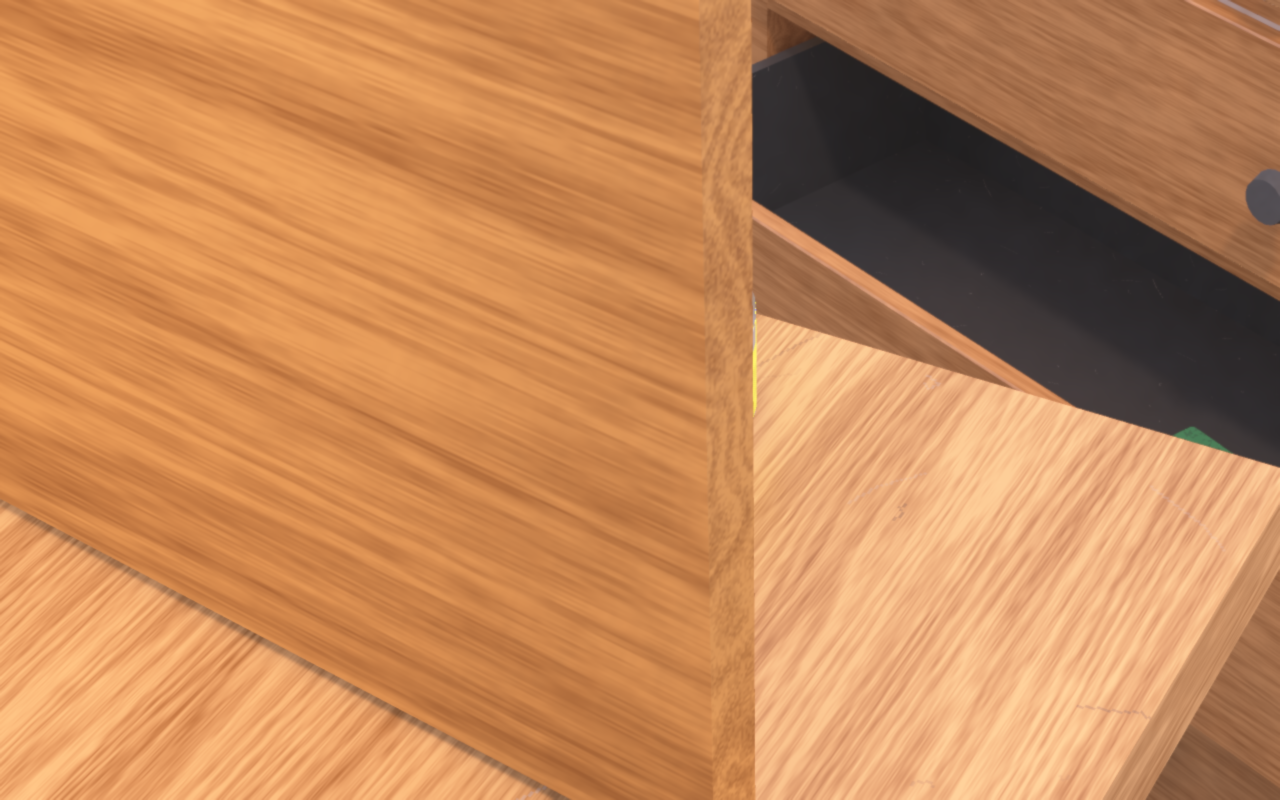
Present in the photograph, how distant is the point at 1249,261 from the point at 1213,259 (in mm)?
41

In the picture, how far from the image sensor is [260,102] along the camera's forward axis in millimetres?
524

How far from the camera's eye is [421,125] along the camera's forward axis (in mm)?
499

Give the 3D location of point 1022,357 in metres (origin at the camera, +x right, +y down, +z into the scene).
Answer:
(0.222, -0.025, 1.651)

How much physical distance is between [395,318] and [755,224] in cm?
101.7

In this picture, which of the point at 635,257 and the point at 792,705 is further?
the point at 792,705

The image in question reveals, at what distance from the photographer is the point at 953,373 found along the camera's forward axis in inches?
27.31

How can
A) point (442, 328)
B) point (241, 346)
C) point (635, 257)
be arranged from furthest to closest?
point (241, 346), point (442, 328), point (635, 257)

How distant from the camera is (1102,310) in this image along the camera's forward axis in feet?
5.53

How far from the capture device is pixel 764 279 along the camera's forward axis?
61.21 inches

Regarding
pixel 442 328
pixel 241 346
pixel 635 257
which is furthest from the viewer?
pixel 241 346

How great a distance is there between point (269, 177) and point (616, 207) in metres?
0.09

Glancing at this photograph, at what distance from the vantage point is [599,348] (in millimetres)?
500

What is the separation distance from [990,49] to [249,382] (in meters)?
1.03

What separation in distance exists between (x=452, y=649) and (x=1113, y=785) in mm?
138

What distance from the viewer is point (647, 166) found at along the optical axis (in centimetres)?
46.8

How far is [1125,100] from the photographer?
4.842 ft

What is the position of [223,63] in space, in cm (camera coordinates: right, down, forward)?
(-7.7, -6.2, 52.5)

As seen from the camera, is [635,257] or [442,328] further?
[442,328]

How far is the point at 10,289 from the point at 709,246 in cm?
20.2

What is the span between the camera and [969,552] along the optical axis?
0.64 m

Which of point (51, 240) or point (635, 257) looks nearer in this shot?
point (635, 257)

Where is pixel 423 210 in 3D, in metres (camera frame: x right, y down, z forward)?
(-0.039, -0.034, 0.510)
